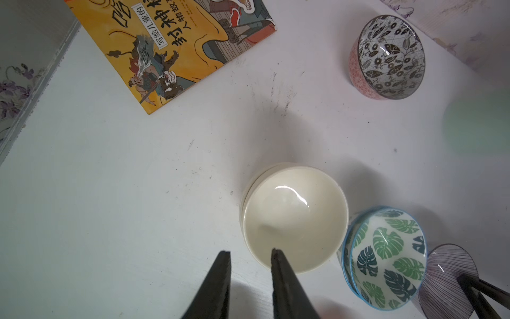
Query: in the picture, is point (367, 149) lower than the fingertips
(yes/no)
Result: no
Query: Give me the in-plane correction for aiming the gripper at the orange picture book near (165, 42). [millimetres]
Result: left: 117, then up: 108
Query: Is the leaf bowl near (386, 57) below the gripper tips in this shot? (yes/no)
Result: no
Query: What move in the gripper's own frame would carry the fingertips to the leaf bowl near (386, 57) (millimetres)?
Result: right: 227, then up: 93, then forward: 277
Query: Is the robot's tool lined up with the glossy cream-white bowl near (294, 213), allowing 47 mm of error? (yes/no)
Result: no
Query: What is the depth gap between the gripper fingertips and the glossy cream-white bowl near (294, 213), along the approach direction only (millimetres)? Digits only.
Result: 122
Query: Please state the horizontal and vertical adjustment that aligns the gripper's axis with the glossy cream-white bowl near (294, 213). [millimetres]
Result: right: 58, then down: 85
